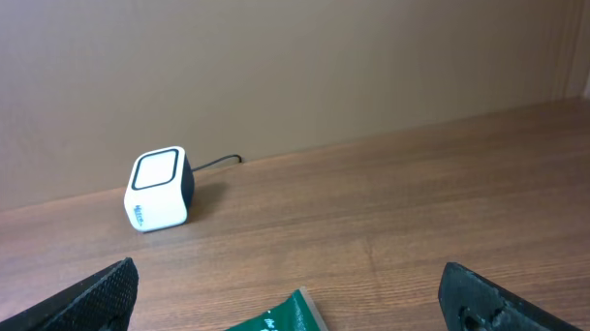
Could you estimate how far point column 525, row 38 is from the camera? No need to be exact. Don't use digits.
Twenty-one inches
Could you estimate how far point column 60, row 197 is from the camera? No need to be exact. Don't use digits.
Twenty-six inches
Could you estimate how far point column 332, row 74 is from the camera? No need to be exact. Don't use digits.
Twenty-two inches
Could you estimate how far point column 555, row 58 is from the camera? No need to be exact. Don't use digits.
Twenty-two inches
